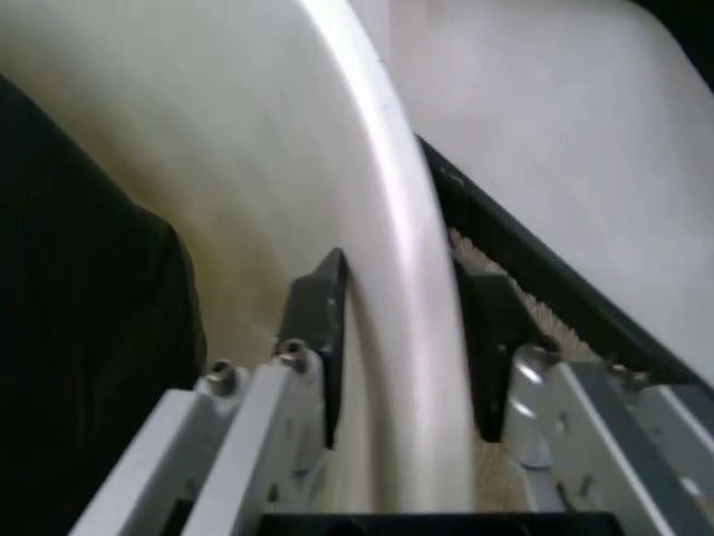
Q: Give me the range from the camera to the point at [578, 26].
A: Estimated at 196 millimetres.
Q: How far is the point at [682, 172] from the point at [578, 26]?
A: The distance is about 87 millimetres.
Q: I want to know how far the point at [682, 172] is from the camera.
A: Looks like 205 millimetres.
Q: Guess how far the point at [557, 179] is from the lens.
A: Roughly 264 millimetres.
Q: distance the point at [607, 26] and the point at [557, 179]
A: Close to 91 millimetres.
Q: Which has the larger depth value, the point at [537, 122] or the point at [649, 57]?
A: The point at [537, 122] is the farther one.
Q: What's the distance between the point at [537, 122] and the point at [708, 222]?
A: It's about 107 millimetres.
